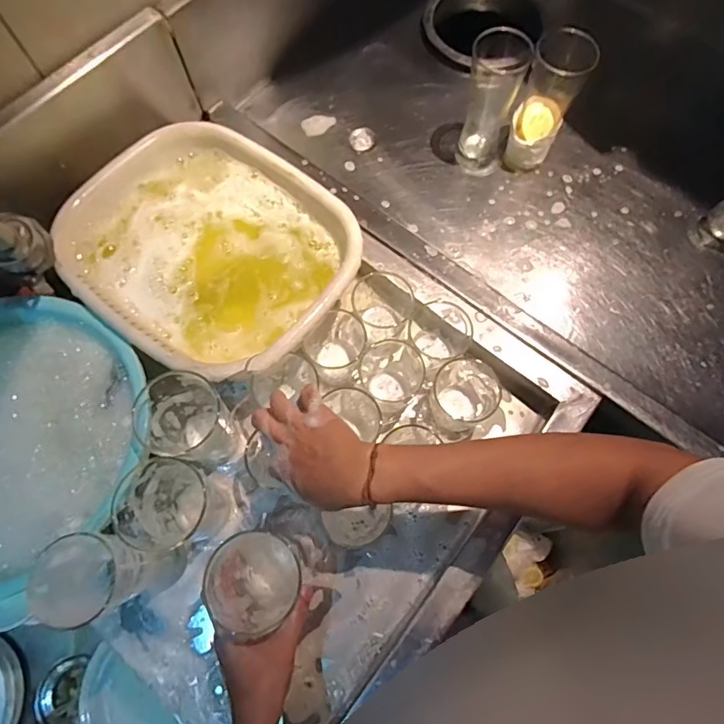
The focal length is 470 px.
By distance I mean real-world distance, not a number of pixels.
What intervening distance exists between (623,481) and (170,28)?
0.722 m

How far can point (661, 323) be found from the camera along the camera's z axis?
0.636 m

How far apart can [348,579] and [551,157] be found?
0.671 meters

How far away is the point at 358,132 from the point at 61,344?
530 mm

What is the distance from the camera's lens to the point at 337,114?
75.8 cm

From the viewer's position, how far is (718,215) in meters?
0.667

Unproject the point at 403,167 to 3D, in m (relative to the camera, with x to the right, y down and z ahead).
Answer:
(0.064, -0.300, 0.722)

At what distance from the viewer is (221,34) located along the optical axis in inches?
26.33

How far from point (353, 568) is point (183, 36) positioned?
715 millimetres

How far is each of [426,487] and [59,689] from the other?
0.887m

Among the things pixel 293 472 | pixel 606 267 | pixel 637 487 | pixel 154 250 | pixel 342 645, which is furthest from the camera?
pixel 606 267

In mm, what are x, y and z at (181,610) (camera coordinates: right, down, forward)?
(-207, 286, 544)

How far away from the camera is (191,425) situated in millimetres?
581

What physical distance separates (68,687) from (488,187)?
3.657ft

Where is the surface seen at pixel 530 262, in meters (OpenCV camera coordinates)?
(0.243, -0.143, 0.673)

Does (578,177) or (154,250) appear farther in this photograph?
(578,177)

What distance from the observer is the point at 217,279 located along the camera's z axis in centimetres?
58.6

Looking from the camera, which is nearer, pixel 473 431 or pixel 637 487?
pixel 637 487

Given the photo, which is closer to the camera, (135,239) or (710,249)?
(135,239)

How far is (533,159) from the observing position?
0.697 m

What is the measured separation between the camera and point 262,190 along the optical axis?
2.046 feet

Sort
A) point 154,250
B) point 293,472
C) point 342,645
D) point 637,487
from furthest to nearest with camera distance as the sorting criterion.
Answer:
point 154,250, point 342,645, point 293,472, point 637,487

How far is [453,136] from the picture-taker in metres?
0.755
